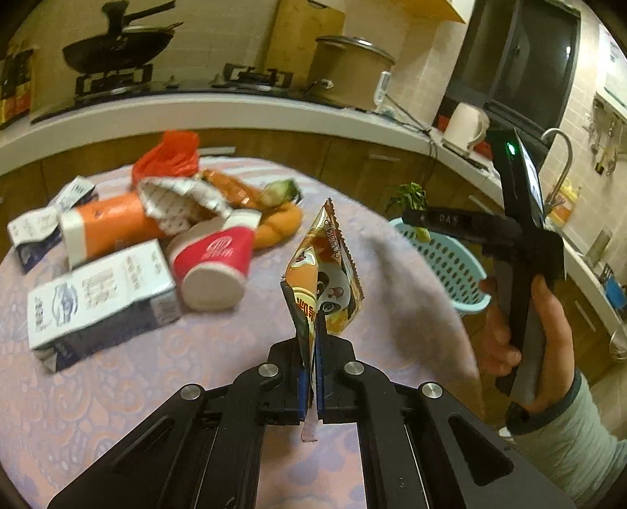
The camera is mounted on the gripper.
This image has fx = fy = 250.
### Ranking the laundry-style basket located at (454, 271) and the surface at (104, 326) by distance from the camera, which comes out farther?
the laundry-style basket located at (454, 271)

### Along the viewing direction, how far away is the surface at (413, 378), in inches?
~7.6 in

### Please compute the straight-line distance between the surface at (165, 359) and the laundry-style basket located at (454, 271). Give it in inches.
~24.3 in

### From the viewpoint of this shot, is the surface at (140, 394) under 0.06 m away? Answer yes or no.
no

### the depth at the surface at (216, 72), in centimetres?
~69.7 cm

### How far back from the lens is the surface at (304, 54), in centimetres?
~76.4 cm

